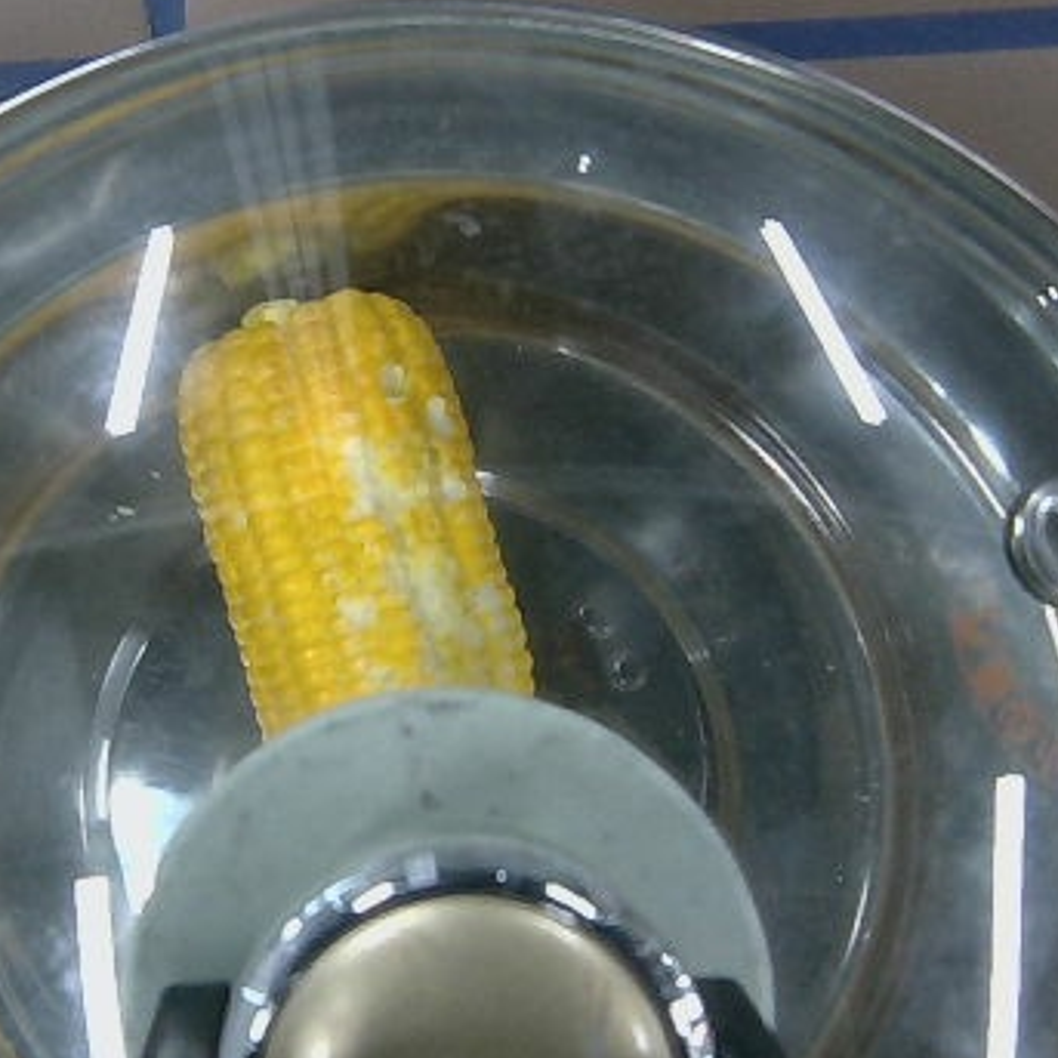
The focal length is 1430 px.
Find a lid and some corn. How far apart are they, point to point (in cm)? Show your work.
Lid: pixel (880, 525), depth ≈ 24.1 cm
Corn: pixel (353, 550), depth ≈ 24.0 cm
Gap in the image plane ≈ 8.9 cm
Depth gap = 24.1 - 24.0 = 0.1 cm
Straight-line distance = sqrt(gap in the image plane^2 + depth gap^2) = sqrt(8.9^2 + 0.1^2) = 8.9 cm
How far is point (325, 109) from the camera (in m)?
0.207
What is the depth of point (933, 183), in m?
0.191
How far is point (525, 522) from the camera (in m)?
0.290
